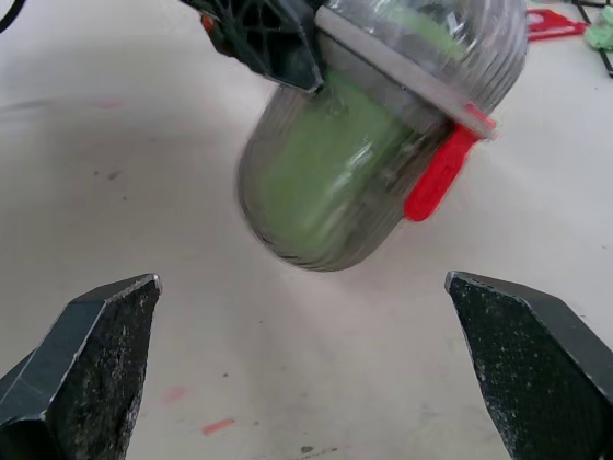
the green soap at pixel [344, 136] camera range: 13 cm
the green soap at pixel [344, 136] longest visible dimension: 6 cm
